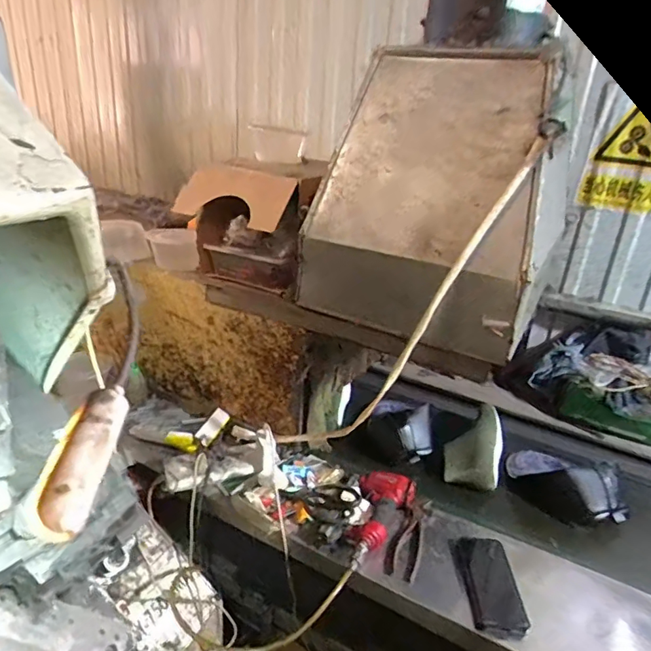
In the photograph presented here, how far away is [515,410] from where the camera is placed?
1.357 m

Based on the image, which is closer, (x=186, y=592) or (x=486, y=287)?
(x=486, y=287)

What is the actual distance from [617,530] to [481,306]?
1.924 ft

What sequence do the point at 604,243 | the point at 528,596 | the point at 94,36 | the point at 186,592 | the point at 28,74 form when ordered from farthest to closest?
the point at 28,74 → the point at 94,36 → the point at 604,243 → the point at 186,592 → the point at 528,596

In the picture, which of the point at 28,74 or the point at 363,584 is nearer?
the point at 363,584

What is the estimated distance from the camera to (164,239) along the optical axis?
1166mm

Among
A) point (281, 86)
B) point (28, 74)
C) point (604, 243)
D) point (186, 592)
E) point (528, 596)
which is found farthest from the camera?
point (28, 74)

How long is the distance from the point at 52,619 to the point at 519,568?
0.754m

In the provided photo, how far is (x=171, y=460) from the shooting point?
1.068m

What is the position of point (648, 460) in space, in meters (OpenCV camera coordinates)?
(0.771, 0.321, 1.187)

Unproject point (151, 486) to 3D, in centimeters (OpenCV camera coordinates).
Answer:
(-36.8, 34.1, 105.4)

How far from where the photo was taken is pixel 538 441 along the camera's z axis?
51.58 inches

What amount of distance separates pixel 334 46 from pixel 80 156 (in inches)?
51.06

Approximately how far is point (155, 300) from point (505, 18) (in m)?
0.913

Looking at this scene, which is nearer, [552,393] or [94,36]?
[552,393]

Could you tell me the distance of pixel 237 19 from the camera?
1562 mm

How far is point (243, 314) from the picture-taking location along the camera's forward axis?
109.4 centimetres

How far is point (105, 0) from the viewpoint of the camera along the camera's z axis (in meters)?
1.781

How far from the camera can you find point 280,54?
1545 millimetres

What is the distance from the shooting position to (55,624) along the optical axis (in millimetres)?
423

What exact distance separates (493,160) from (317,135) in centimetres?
87.9

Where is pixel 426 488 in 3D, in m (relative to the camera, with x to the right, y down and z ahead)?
(0.232, 0.378, 1.151)

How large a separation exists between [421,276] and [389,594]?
557mm
